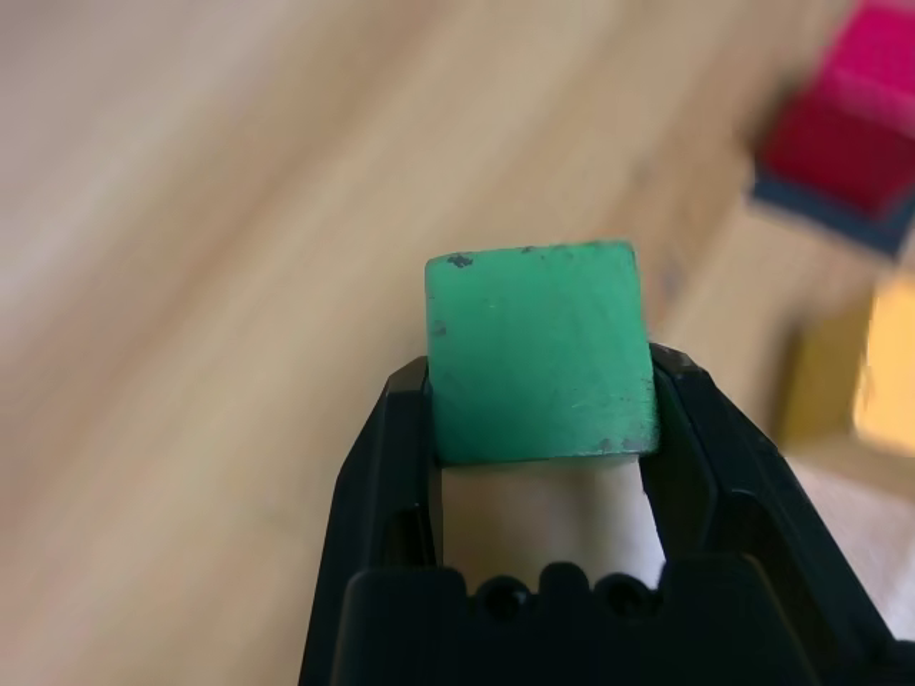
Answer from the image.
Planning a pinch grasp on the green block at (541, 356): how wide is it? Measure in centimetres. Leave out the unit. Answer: 3.9
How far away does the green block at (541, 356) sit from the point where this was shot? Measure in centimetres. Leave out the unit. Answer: 10.3
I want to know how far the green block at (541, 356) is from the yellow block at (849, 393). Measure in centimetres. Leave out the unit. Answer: 8.5
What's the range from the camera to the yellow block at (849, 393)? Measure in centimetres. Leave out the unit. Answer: 13.4
